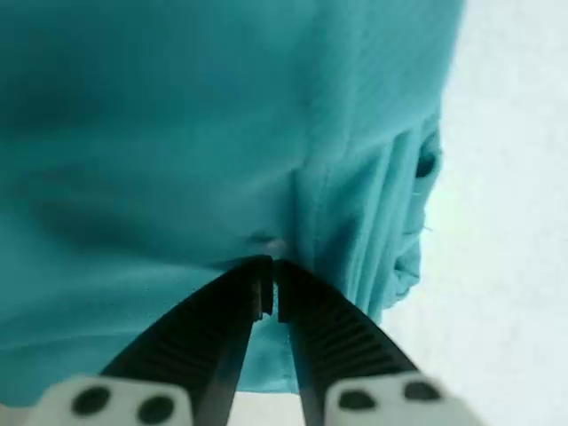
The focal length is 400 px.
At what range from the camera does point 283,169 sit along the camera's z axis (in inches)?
4.40

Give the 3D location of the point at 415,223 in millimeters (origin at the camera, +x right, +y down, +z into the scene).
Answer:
(38, 3, 124)

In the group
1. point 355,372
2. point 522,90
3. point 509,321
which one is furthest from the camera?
point 509,321

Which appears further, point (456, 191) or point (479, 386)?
point (479, 386)

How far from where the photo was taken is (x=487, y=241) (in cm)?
12.9

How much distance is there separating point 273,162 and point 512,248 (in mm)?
82

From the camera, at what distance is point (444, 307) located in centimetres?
14.3

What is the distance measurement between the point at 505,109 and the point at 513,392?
0.118 meters

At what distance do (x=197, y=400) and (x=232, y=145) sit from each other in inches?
2.48

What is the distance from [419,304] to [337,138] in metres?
0.073

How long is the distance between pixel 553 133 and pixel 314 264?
0.077m

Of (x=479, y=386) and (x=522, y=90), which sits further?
(x=479, y=386)

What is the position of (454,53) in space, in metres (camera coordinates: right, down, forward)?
(0.041, -0.041, 0.103)

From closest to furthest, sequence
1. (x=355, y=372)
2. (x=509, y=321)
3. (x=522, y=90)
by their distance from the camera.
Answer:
(x=355, y=372) < (x=522, y=90) < (x=509, y=321)

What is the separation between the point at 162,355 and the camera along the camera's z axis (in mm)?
88

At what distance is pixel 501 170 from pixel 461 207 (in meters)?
0.015

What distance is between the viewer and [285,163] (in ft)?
0.363

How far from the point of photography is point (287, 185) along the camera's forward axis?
0.116 m

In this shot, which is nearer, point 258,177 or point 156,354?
point 156,354

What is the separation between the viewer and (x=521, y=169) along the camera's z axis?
116 mm

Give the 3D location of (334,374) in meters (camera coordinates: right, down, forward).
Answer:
(0.009, 0.034, 0.084)

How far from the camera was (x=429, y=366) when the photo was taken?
0.517ft

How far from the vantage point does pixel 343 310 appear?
105 millimetres
